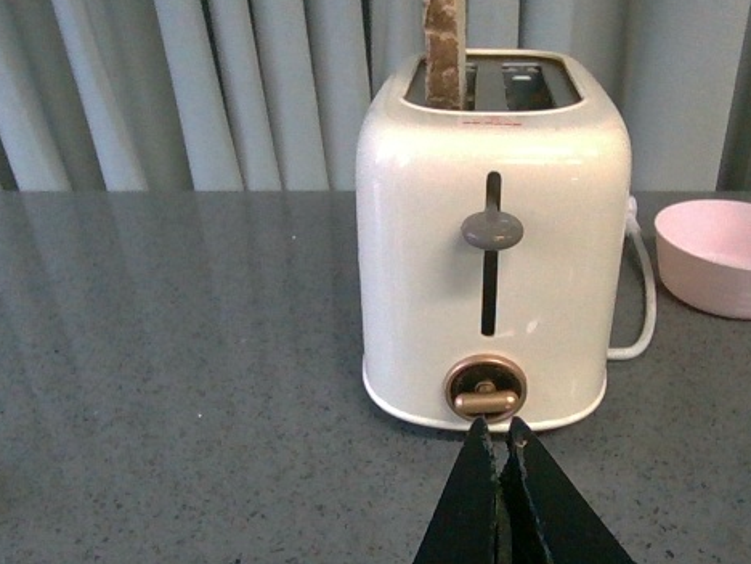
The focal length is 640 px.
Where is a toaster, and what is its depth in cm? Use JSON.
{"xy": [493, 201], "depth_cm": 26.2}
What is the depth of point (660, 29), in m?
0.577
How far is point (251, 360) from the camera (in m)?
0.400
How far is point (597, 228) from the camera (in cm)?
27.4
